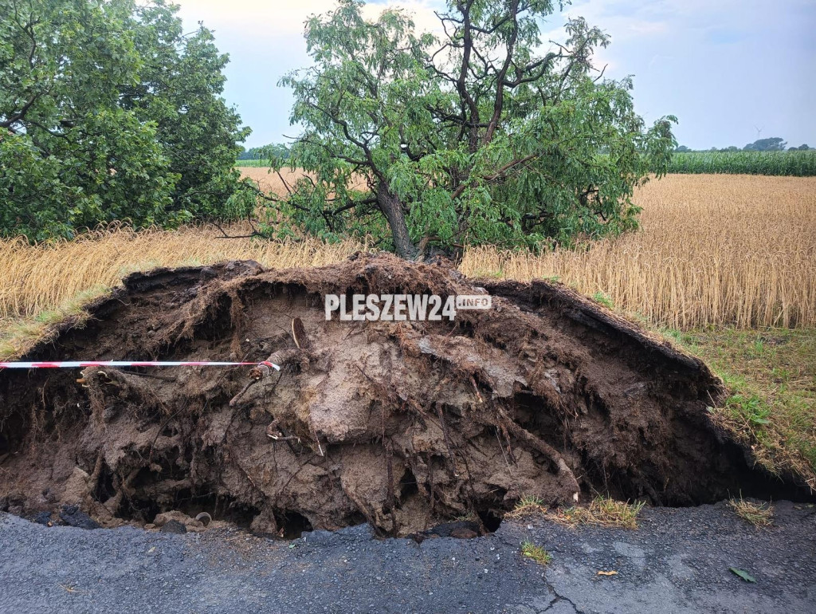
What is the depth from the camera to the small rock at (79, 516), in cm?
381.2
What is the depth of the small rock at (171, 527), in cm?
368.8
